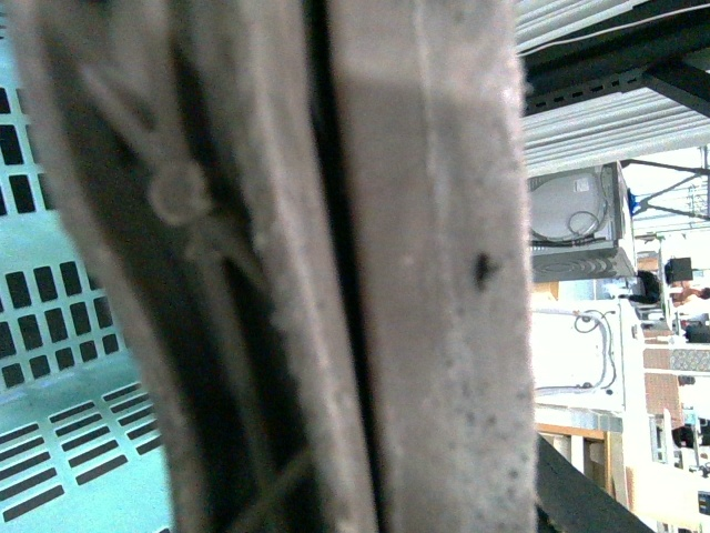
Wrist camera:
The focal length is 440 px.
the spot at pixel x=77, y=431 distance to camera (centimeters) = 24
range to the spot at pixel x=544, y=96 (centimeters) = 66
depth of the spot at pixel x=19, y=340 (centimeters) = 25
